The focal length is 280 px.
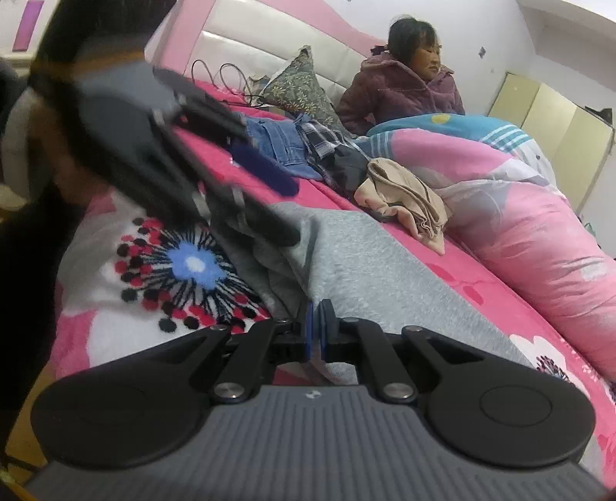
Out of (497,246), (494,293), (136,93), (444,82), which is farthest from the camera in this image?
(444,82)

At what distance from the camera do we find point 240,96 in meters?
0.915

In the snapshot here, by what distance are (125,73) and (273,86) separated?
87.9 centimetres

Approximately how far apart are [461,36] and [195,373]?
2171mm

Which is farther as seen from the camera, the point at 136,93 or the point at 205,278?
the point at 205,278

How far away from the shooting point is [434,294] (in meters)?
0.292

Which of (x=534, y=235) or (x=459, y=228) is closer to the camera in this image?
(x=534, y=235)

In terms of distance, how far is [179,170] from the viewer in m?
0.116

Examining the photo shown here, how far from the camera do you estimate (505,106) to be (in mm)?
1783

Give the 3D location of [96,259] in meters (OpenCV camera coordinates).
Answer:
(-0.150, 0.015, 0.157)

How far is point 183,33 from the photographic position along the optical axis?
2.567 feet

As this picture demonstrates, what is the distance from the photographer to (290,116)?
0.907 meters

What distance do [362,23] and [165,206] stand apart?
1484mm

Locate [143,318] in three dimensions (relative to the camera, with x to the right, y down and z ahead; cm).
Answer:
(-9.9, 4.7, 14.2)

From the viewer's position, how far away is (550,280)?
1.471 feet

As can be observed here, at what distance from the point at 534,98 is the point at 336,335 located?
2.468 m

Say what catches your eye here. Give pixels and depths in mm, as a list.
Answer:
- person (400, 89): 877 mm
- plaid shirt (323, 142): 557 mm
- grey garment (385, 278): 287 mm

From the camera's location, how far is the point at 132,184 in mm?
104
